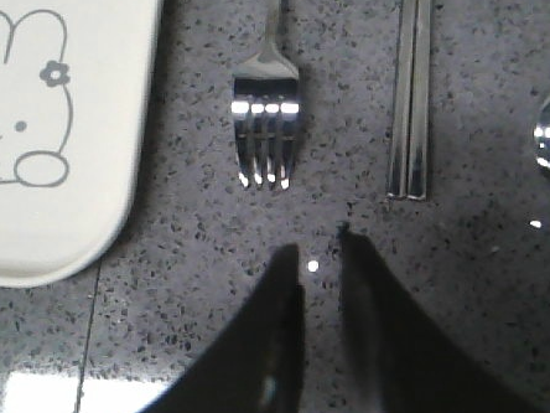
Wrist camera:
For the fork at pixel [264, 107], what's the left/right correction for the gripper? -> 0.8 inches to the left
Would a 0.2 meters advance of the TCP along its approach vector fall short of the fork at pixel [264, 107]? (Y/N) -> N
